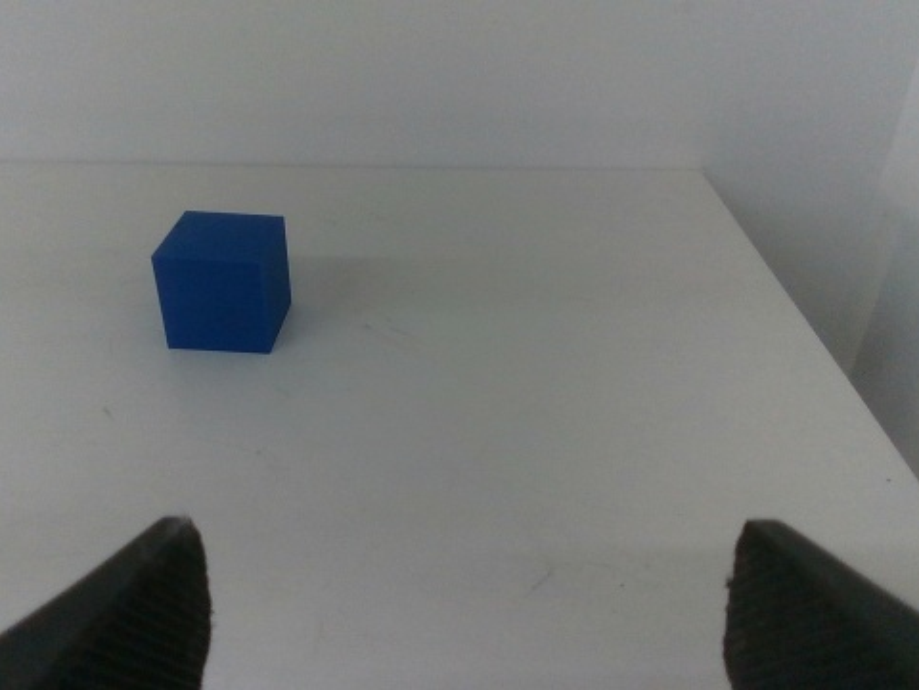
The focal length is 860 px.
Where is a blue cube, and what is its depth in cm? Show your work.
Position in the image: (221, 280)
Endpoints: (217, 349), (224, 213)
Apparent size = sqrt((224 - 217)^2 + (349 - 213)^2) = 136 px
Real size ≈ 6.8 cm
Distance from the camera = focal length * real size / apparent size = 860 * 6.8 / 136 = 43.0 cm
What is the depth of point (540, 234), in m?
0.55
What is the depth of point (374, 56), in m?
0.60
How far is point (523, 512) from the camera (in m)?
0.34
